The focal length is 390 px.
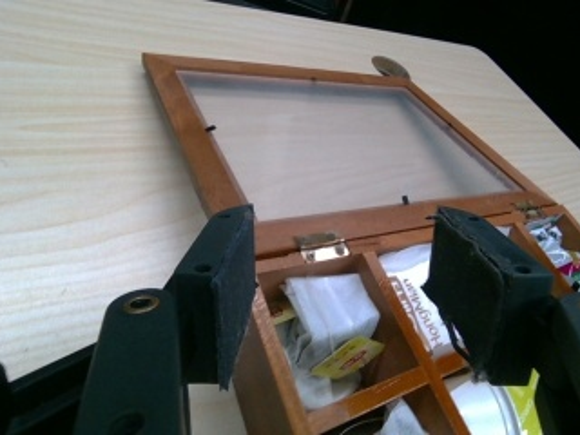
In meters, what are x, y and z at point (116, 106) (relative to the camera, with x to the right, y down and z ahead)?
(-0.113, -0.073, 0.261)

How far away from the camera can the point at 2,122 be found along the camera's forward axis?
0.22m

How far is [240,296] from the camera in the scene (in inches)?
3.39

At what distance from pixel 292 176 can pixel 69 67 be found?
165mm

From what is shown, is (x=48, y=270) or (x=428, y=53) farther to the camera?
(x=428, y=53)

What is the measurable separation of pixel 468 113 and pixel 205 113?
1.054 ft

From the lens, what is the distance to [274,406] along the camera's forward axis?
5.54 inches

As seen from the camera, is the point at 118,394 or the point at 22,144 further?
the point at 22,144

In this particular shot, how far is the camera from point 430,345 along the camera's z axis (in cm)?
18.8

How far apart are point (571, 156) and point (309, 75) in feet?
1.21

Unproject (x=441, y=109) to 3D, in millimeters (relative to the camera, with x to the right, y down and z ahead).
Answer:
(142, -101, 361)

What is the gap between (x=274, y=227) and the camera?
7.23 inches

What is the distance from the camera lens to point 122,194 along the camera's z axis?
0.22 meters

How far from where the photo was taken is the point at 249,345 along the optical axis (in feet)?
0.52

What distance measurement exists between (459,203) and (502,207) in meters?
0.03

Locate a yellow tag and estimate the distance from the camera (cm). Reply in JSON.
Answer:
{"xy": [345, 357], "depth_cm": 16.6}

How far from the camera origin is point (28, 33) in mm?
272

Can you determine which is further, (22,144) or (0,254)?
(22,144)
